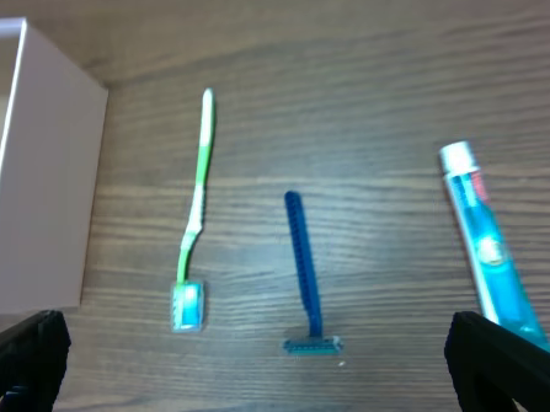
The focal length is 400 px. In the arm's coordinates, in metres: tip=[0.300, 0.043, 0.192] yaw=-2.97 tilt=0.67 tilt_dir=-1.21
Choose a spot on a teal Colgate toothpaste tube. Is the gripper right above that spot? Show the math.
Teal Colgate toothpaste tube: pixel (507, 311)
Spot straight below the gripper: (294, 299)
Gap right in the image ≈ 0.135 m
Gap up in the image ≈ -0.006 m
Image right, in the arm's axes = (cos(yaw), sin(yaw)) = (cos(-2.97), sin(-2.97)) = (-0.985, -0.171)
Image up, in the arm's axes = (-sin(yaw), cos(yaw)) = (0.171, -0.985)
Move = gap right × image right + gap up × image up = 0.135 × (-0.985, -0.171) + (-0.006) × (0.171, -0.985) = (-0.134, -0.017) m
Target = tip + move = (0.300, 0.043) + (-0.134, -0.017) = (0.166, 0.026) m
Distance to move = √((-0.134)² + (-0.017)²) = 0.135 m
Lined up (within 0.02 m)? 0.135 ≥ 0.02, so no
